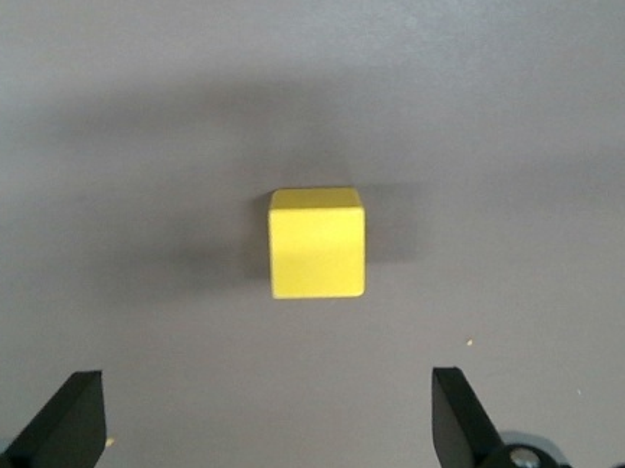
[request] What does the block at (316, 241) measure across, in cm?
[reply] About 5.1 cm
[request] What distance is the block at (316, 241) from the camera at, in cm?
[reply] About 29.3 cm
